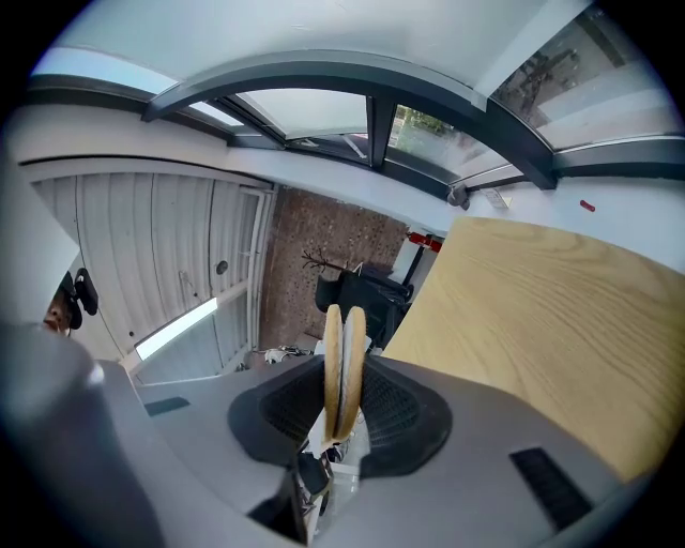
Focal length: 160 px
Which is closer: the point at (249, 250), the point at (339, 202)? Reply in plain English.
That's the point at (339, 202).
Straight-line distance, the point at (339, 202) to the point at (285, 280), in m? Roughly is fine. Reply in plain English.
The distance is about 1.7 meters.
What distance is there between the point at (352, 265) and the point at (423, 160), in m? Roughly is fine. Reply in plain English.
Roughly 1.8 meters in a straight line.
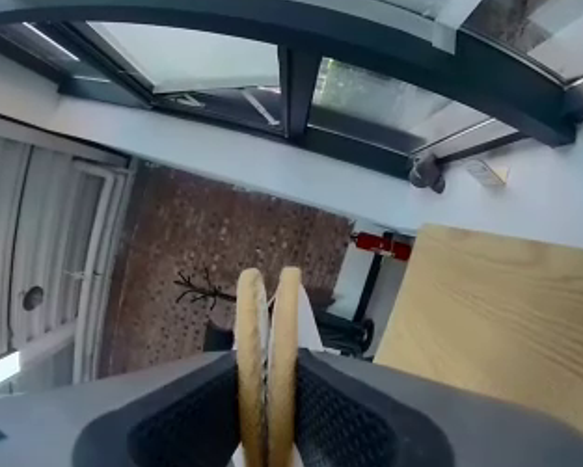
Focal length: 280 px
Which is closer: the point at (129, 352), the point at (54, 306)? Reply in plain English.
That's the point at (54, 306).
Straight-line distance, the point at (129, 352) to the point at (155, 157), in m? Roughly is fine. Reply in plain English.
The distance is about 2.3 meters.
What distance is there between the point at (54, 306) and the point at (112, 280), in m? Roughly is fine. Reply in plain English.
Roughly 0.7 meters in a straight line.
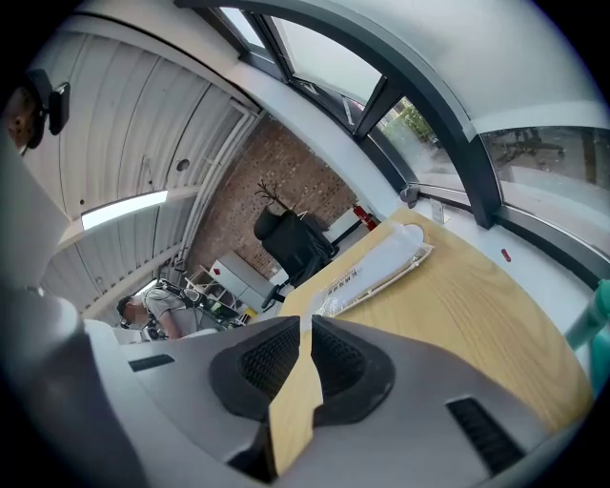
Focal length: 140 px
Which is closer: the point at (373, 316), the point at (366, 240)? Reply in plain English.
That's the point at (373, 316).
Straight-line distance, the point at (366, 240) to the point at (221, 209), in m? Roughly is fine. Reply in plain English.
The distance is about 3.2 meters.
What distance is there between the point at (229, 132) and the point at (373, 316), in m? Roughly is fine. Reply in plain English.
Roughly 3.2 meters in a straight line.
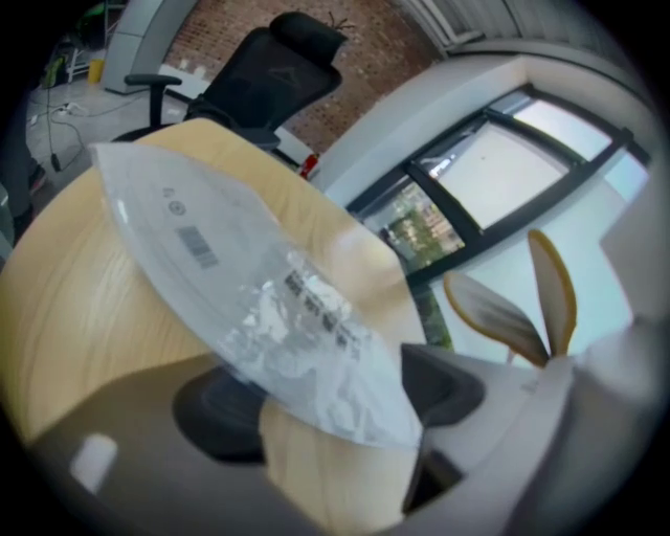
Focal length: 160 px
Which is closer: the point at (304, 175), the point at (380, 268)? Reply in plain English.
That's the point at (380, 268).
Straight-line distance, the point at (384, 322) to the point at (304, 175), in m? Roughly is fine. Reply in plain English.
The distance is about 1.9 meters.
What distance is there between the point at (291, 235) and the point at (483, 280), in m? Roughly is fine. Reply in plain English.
Roughly 0.9 meters in a straight line.
